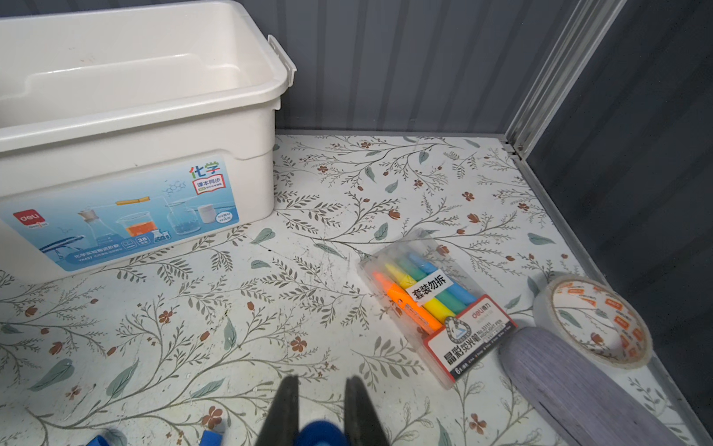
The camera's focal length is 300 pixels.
### Depth reading at the purple case near column 601, row 420?
Options: 5.2in | 9.6in
9.6in

### Find the distance between the marker pack near column 432, row 301 and the camera.
Options: 12.2in | 21.6in
12.2in

### which of the tape roll near column 592, row 320 and point column 629, row 10 does the camera see from farther away
Options: the tape roll near column 592, row 320 | point column 629, row 10
point column 629, row 10

### Depth reading at point column 345, row 38?
Options: 9.2in | 32.6in | 17.4in | 61.4in
17.4in

### does the camera sit more than 8in from point column 615, row 133
Options: No | Yes
Yes

### Tell which is farther away: point column 451, row 4 or point column 296, row 279.
Options: point column 451, row 4 | point column 296, row 279
point column 451, row 4

